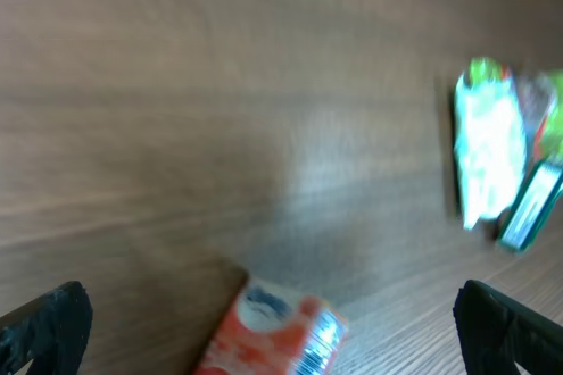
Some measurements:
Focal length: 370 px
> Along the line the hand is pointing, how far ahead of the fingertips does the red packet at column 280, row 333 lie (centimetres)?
4.4 cm or so.
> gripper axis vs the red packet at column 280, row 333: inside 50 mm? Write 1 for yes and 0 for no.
0
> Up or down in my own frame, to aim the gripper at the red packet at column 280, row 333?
You'd move down.
